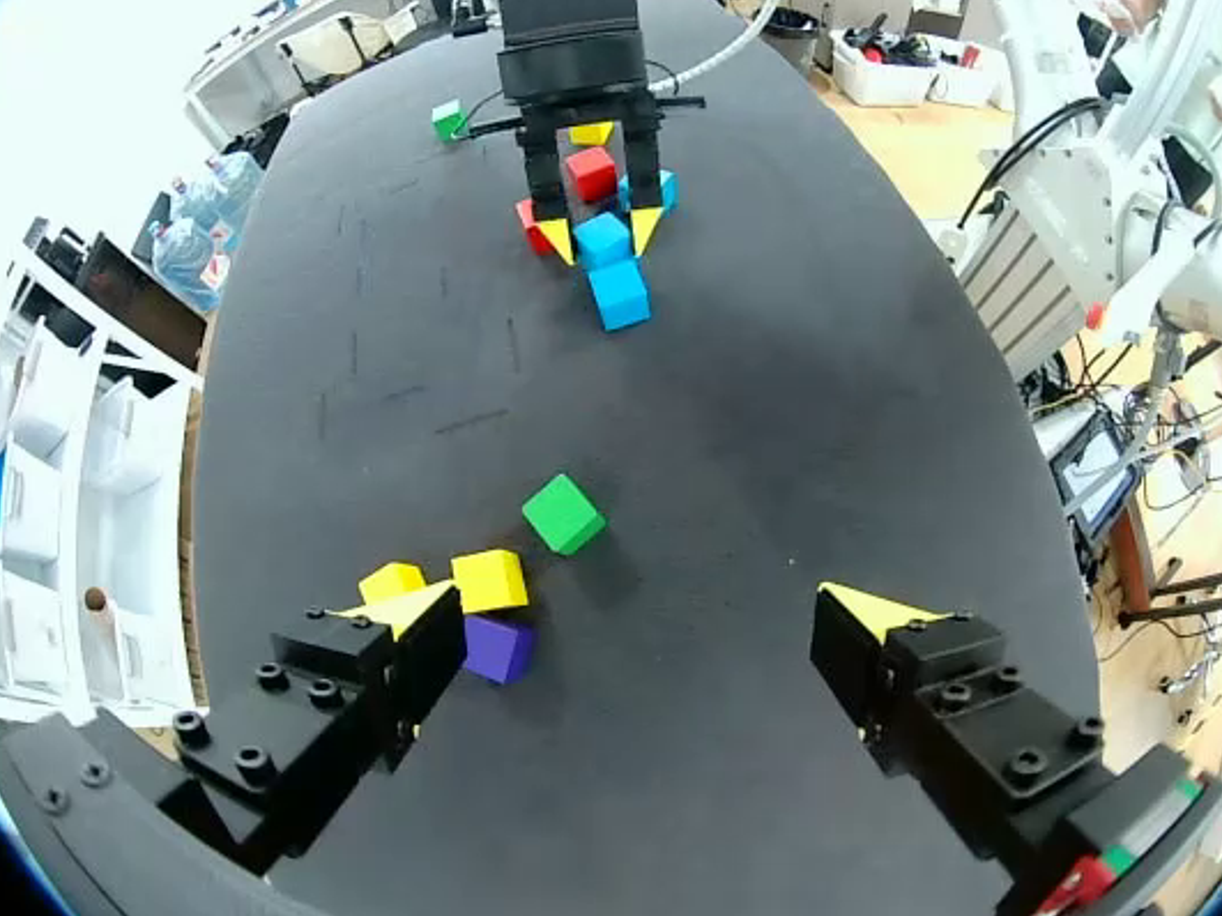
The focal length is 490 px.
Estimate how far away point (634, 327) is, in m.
0.314
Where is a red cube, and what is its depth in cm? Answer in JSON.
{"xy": [592, 166], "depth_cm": 33.4}
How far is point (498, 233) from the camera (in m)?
0.359
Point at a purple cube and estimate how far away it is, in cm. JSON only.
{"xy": [500, 650], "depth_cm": 22.2}
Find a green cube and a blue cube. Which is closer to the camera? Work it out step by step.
Green cube: pixel (560, 512), depth ≈ 24.7 cm
Blue cube: pixel (622, 298), depth ≈ 28.9 cm
Depths: 24.7 < 28.9
Closer: green cube
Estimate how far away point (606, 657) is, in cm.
24.3
